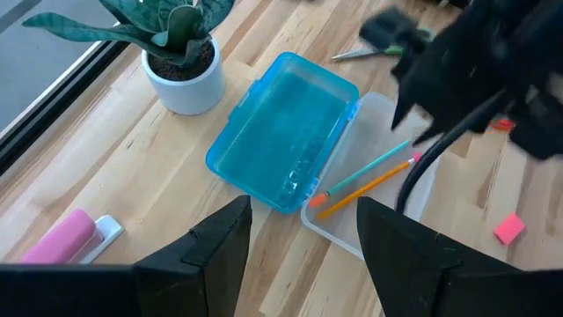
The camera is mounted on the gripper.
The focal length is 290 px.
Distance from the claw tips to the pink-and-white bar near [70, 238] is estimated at 27 centimetres.
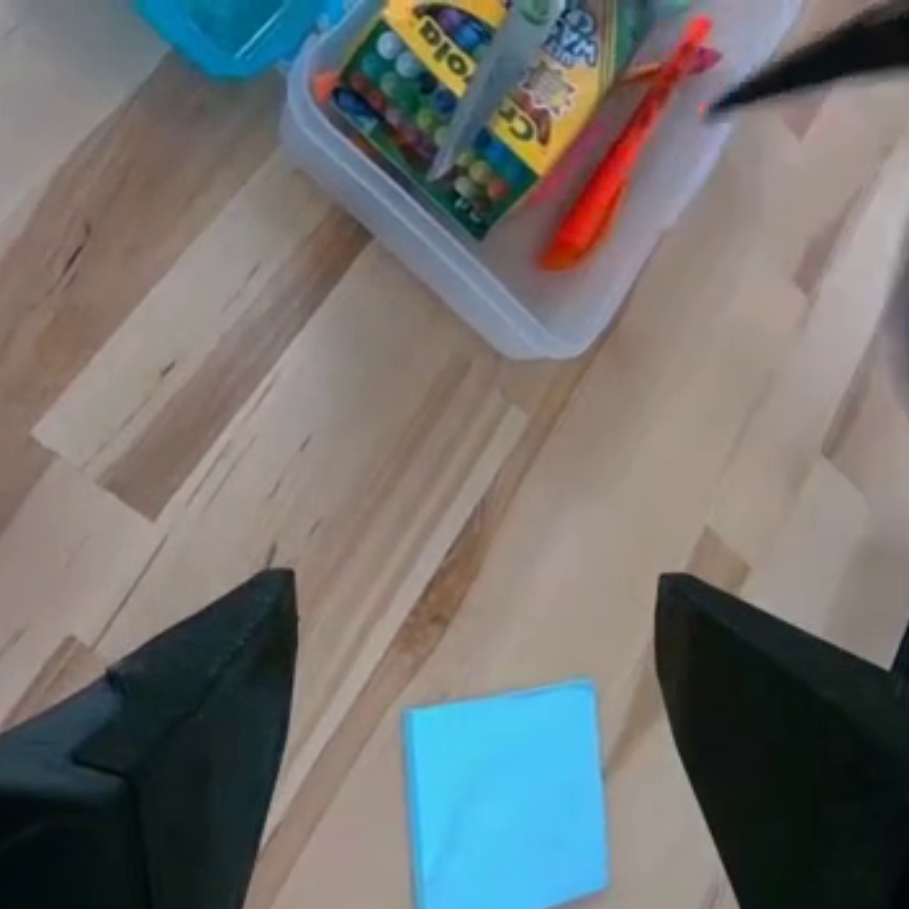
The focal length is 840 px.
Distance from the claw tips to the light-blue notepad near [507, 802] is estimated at 21 centimetres.
